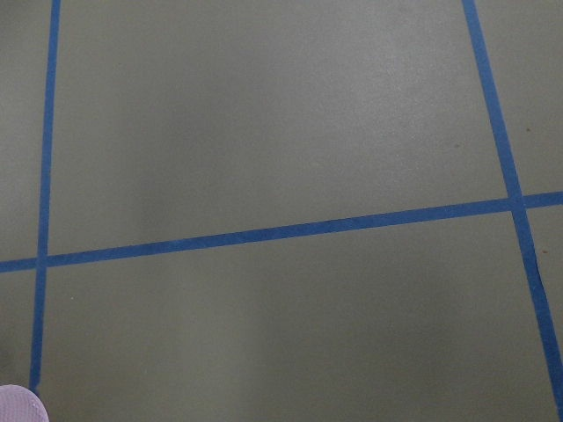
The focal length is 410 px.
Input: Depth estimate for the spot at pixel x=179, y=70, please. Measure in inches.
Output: I'd say 15 inches.
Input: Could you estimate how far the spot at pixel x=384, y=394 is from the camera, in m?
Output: It's about 0.29 meters away.
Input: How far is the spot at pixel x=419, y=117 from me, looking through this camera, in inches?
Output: Roughly 13 inches from the viewpoint.
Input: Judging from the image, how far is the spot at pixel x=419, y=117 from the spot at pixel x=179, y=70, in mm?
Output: Somewhere around 221 millimeters.
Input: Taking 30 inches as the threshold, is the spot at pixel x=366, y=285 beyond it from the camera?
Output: No.
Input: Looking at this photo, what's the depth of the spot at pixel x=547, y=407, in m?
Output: Maybe 0.27 meters.
